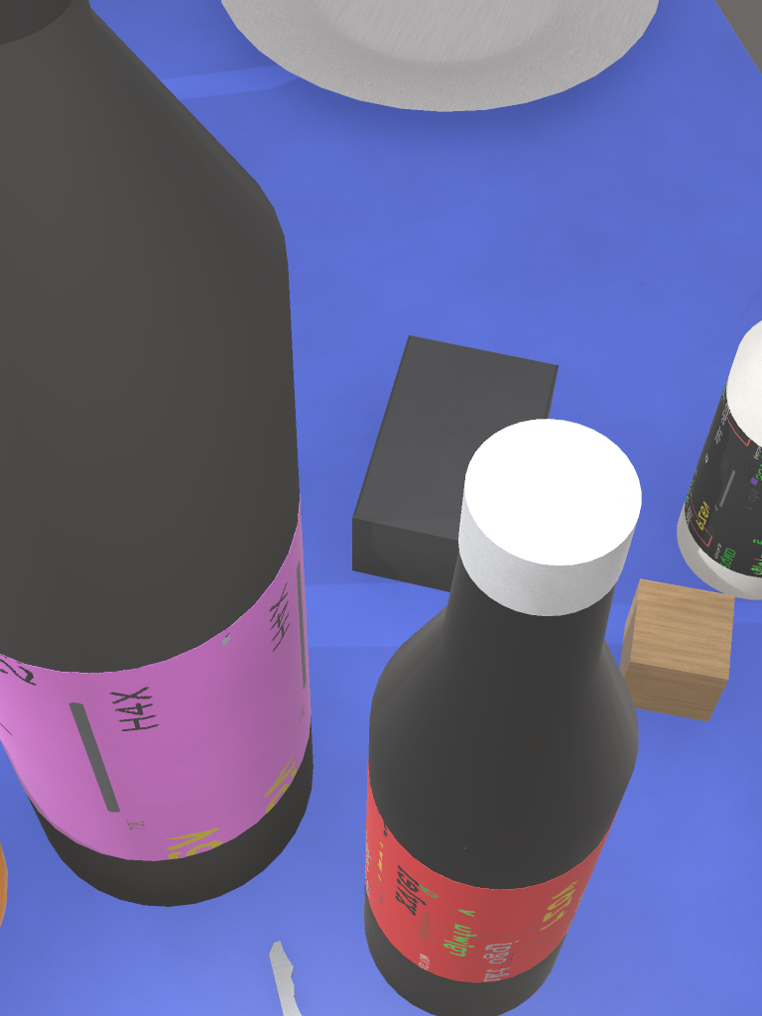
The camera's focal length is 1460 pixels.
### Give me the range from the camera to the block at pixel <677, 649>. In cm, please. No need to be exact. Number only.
46

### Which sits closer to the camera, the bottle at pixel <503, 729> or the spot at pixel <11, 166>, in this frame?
spot at pixel <11, 166>

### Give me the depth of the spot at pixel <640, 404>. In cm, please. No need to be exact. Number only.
55

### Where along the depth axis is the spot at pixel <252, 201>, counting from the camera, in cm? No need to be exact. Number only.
27

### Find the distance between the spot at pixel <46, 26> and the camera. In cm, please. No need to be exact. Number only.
21

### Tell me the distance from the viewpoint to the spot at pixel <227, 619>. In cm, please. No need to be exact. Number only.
31

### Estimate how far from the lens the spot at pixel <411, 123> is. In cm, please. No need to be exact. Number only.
63

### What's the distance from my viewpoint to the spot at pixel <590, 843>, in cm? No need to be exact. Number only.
32

